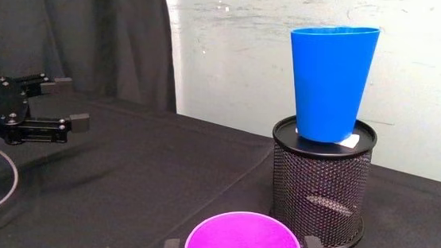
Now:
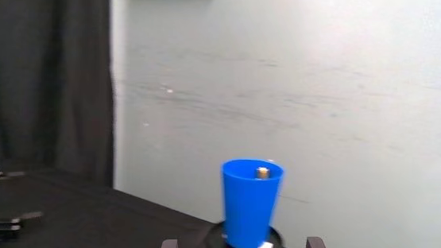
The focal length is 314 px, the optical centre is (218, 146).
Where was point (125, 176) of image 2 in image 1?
[188, 109]
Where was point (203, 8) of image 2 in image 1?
out of view
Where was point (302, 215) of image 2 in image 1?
[385, 140]
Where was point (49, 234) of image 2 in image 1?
[107, 151]
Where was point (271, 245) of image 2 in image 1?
[359, 137]
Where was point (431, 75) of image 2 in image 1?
out of view
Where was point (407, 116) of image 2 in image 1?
out of view
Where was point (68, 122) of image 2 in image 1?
[126, 54]
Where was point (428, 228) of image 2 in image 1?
out of view
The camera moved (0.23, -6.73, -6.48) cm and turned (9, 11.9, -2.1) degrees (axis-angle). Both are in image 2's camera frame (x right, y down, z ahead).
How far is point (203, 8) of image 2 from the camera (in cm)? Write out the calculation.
In image 1: out of view, so can't triangulate
Depth by eye ~ 79.6 cm
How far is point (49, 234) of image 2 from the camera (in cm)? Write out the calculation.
In image 1: (107, 151)
Lens distortion: small
Without the rotation = (107, 151) rotated by (-9, -11.9, 2.1) degrees = (23, 198)
Shift in y = 198 - 234 = -36 px
Pixels from centre = 198 - 146 = 52 px
Depth = (focal length * move down - pixels from centre * move ahead) / shift = (314 * (-6.73) - 52 * (-6.48)) / (-36) = (-2113.22 - (-336.96)) / (-36) = -1776.26 / (-36) = 49.3 cm
